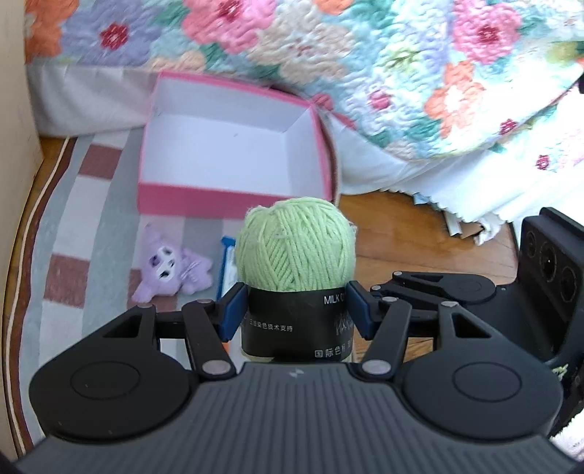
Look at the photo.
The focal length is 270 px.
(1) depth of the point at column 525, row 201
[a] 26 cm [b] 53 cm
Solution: [b] 53 cm
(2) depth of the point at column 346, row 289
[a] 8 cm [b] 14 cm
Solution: [b] 14 cm
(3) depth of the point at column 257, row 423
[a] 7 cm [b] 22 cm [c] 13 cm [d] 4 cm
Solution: [d] 4 cm
